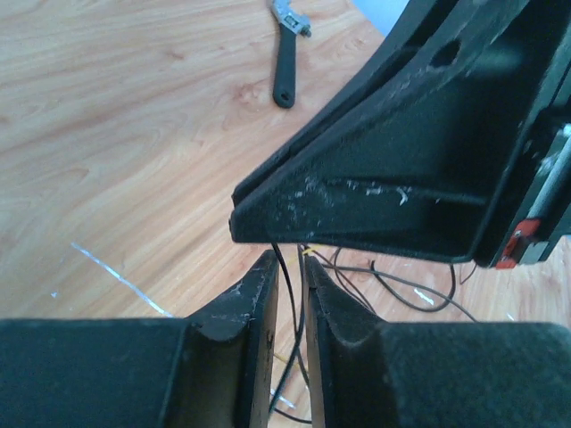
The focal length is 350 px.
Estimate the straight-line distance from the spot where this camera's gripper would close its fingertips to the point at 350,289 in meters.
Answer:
0.16

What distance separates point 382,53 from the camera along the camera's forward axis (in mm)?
111

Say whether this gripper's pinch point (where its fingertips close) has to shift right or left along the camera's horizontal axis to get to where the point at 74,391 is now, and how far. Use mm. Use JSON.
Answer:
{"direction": "left", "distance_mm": 18}

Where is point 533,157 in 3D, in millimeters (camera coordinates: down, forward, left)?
(-16, 92, -65)

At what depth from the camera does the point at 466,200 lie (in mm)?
105

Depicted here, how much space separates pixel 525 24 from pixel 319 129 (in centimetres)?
5.9

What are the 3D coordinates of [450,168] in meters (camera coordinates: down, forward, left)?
(-0.015, 0.109, -0.050)

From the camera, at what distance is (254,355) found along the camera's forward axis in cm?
7.2

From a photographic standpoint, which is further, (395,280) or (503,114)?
(395,280)

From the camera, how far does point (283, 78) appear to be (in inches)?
14.30

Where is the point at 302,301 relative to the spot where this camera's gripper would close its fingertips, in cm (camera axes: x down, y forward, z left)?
(4.5, 11.1, -0.9)

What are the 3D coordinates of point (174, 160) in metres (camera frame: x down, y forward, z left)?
(-0.043, 0.259, 0.087)

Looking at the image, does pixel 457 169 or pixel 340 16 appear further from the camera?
pixel 340 16

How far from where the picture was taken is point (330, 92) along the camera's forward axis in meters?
0.41

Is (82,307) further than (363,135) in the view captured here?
Yes

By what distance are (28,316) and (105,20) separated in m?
0.24

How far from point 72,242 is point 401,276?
0.27 metres

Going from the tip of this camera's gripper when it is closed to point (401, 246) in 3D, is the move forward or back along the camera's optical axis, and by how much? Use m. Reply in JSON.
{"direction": "back", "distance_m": 0.033}

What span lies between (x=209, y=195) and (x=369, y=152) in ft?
0.59

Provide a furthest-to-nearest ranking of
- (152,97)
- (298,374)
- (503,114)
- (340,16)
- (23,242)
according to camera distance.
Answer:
1. (340,16)
2. (152,97)
3. (298,374)
4. (23,242)
5. (503,114)

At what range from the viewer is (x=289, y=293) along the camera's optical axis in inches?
10.09

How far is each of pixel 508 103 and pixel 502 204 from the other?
2.9cm

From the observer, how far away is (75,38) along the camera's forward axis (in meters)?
0.26

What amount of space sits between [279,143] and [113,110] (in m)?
0.14

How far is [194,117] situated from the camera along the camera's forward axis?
0.29m

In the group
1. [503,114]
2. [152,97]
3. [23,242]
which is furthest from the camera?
[152,97]

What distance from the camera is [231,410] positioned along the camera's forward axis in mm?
61
